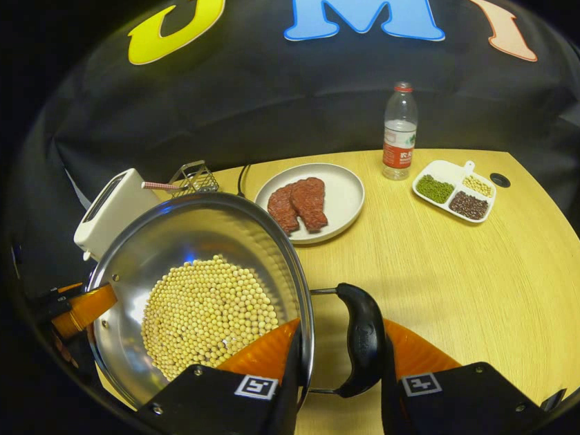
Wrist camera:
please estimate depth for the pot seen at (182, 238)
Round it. Roughly 22 cm.
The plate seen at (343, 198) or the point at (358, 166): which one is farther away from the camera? The point at (358, 166).
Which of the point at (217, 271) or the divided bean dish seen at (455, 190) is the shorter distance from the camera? The point at (217, 271).
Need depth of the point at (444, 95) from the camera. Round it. Roughly 34 cm.
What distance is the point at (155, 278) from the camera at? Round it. Roughly 22 cm.
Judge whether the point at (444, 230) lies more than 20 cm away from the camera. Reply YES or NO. YES.
